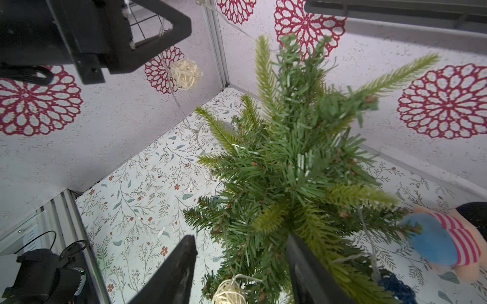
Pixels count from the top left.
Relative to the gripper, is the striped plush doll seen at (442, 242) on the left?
No.
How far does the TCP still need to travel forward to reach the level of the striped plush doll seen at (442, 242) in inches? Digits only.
5.7
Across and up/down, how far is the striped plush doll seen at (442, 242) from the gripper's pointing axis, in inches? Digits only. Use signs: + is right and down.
14.3, 7.6
